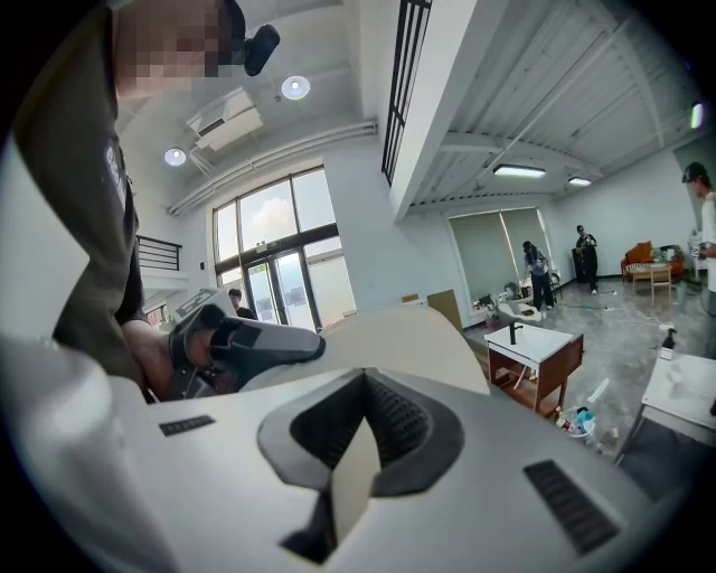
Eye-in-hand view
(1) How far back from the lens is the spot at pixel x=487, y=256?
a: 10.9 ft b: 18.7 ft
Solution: a
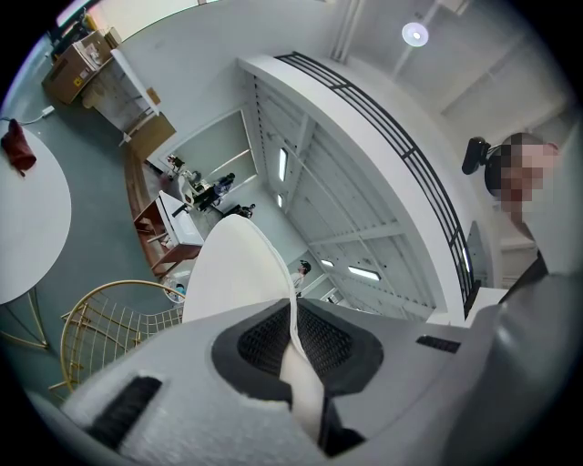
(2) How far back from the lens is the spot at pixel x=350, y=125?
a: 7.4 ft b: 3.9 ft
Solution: b
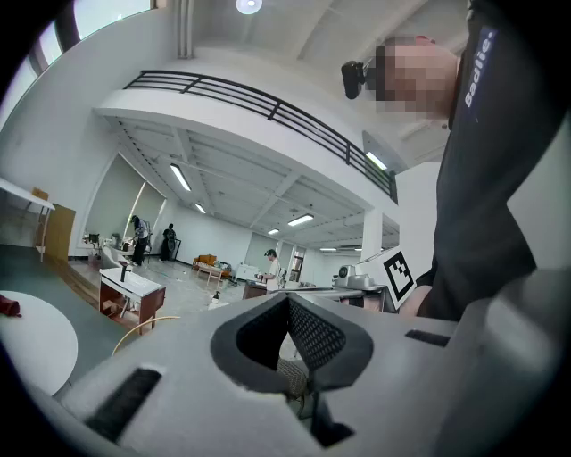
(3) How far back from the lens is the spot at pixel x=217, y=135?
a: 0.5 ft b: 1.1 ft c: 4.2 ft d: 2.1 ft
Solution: c
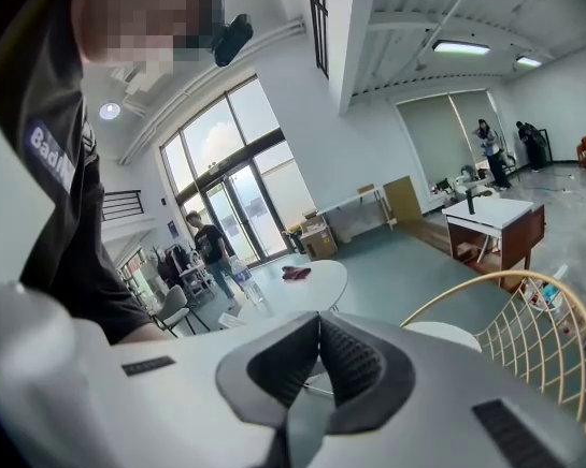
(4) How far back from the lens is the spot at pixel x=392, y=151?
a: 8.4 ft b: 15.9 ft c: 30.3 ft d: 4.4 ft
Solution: a
